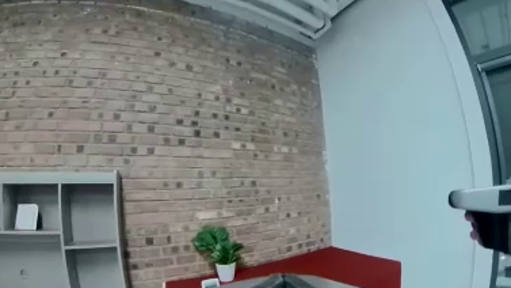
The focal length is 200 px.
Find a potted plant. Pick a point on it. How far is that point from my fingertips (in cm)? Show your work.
Where the fingertips would meet: at (290, 268), depth: about 11.0 cm
Potted plant: at (213, 241), depth: about 102.6 cm
Ahead = object depth - fingertip depth = 102.6 - 11.0 = 91.6 cm
Right of the fingertips: about -33.9 cm
Down from the fingertips: about 30.1 cm
Total distance = sqrt(ahead^2 + right^2 + down^2) = sqrt(91.6^2 + (-33.9)^2 + 30.1^2) = 102.2 cm
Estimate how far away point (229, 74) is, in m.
1.294
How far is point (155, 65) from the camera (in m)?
1.024
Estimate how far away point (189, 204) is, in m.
1.080
